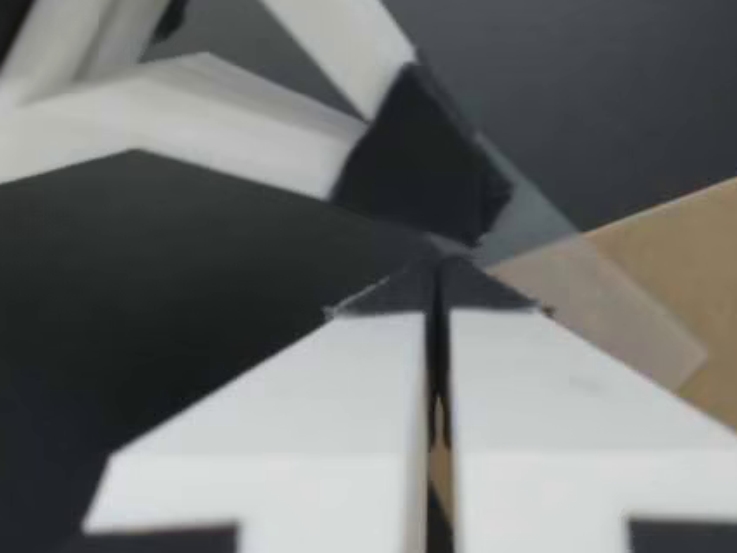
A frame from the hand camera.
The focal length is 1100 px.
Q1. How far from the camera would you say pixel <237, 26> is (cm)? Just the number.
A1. 35.1

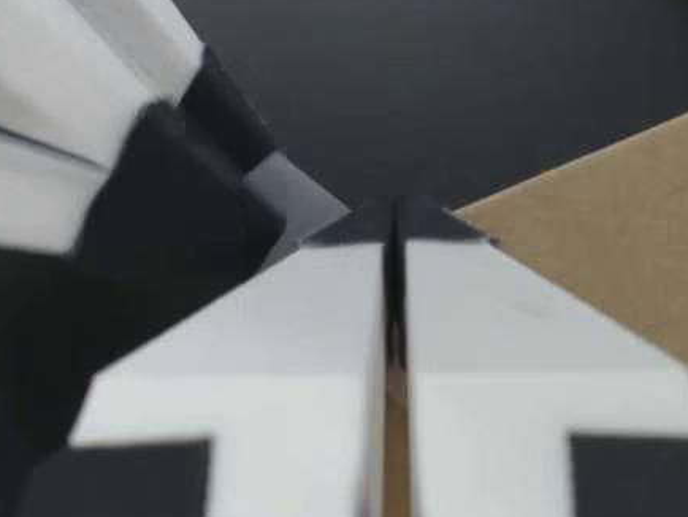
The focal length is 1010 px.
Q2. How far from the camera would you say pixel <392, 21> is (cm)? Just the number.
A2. 31.6

